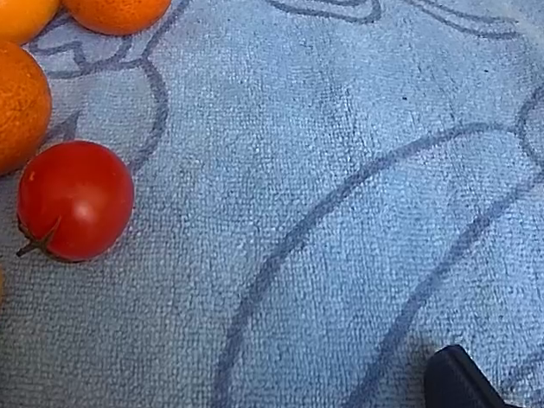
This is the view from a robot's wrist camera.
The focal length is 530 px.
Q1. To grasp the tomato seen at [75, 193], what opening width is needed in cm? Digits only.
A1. 2.6

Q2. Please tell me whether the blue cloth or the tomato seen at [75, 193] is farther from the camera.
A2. blue cloth

